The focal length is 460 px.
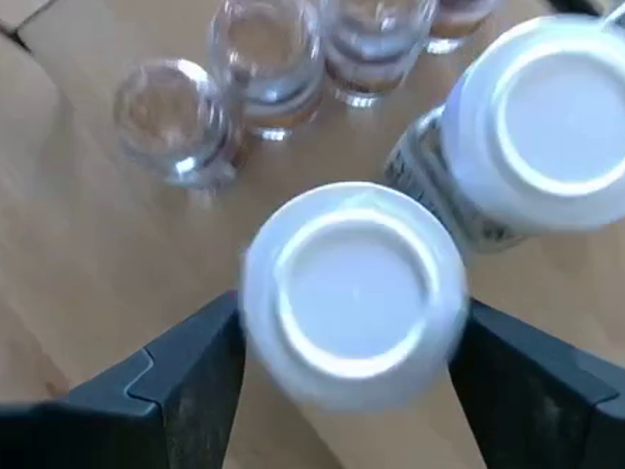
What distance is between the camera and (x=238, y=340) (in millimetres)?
93

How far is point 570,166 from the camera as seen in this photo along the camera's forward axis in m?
0.09

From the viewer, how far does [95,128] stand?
20.2cm

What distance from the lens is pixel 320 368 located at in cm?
8.1

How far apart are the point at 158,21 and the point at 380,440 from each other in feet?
0.69

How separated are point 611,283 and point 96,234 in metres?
0.26

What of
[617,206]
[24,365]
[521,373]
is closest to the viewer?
[521,373]

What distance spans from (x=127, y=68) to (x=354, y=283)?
0.567ft

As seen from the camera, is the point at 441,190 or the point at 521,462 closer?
the point at 521,462

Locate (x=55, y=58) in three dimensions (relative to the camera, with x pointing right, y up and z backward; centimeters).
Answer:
(-11.9, 8.1, -20.4)

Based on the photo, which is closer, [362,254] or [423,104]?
[362,254]

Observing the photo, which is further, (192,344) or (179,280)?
(179,280)

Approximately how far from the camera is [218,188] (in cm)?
19.8

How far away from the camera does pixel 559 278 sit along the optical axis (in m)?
0.20

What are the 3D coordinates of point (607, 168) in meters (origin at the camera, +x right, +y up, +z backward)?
(0.060, 0.013, -0.093)

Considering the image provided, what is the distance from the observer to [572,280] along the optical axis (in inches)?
7.87

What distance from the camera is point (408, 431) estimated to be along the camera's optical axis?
0.647 feet

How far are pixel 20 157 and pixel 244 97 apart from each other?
0.556ft

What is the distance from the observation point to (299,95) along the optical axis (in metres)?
0.16

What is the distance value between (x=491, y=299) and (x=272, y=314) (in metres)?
0.14

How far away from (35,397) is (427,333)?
0.815ft

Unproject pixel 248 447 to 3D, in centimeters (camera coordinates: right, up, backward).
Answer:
(-3.5, -11.4, -24.3)

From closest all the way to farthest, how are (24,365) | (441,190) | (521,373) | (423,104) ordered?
(521,373) → (441,190) → (423,104) → (24,365)
